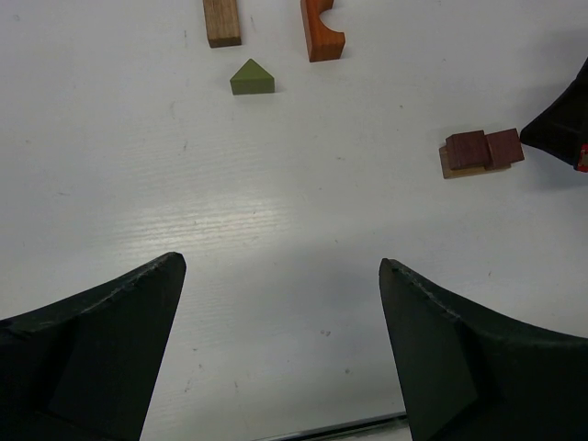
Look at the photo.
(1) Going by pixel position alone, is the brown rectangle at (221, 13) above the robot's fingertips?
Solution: Yes.
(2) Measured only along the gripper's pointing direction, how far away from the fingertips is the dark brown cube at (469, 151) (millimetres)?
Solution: Estimated 167 millimetres.
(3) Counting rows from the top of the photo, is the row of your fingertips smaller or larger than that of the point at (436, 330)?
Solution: The row number is smaller for the fingertips.
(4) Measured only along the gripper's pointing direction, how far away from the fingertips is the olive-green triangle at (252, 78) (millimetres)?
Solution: Estimated 209 millimetres.
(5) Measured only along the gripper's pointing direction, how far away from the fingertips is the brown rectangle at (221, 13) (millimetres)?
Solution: Estimated 269 millimetres.
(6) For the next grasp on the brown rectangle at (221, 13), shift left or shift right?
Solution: That's left.
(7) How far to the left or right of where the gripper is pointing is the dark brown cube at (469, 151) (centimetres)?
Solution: 15.7 centimetres right to line up with the dark brown cube at (469, 151).
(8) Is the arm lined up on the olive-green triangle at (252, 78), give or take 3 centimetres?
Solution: no
